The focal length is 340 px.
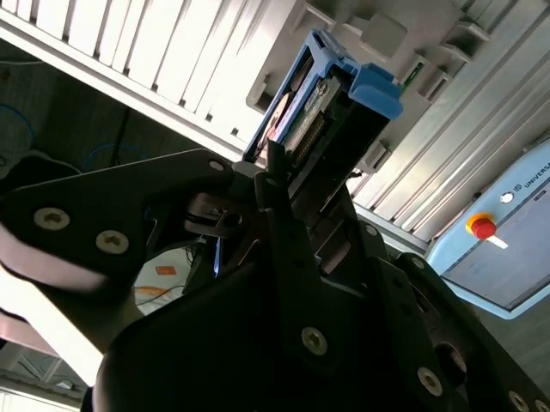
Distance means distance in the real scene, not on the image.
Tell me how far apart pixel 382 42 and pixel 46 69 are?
138.8cm

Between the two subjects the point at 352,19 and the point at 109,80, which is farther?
the point at 109,80

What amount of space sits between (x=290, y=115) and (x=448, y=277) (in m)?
0.482

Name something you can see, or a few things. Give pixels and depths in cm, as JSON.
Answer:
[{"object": "red button", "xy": [483, 227], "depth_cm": 46.1}, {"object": "disk", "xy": [309, 112], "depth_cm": 15.2}]

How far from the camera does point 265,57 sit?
41.8cm

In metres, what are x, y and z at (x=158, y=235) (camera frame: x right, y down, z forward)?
(-0.033, 0.009, 0.097)

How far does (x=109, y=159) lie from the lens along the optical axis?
4.628ft

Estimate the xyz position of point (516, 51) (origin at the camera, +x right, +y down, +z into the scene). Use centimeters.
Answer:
(28.6, -18.0, 39.7)

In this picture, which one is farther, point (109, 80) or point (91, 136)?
point (91, 136)

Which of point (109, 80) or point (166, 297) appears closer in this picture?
point (109, 80)

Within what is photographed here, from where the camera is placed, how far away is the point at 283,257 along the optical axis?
0.084m

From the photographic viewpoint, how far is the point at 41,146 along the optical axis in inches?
55.24

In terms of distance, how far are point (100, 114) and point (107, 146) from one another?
0.430ft

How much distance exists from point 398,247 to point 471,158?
0.175 metres

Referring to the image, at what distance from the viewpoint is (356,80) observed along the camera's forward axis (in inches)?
4.64

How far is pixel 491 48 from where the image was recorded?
1.300ft

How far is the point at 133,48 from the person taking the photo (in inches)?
16.67

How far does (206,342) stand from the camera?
0.208 feet
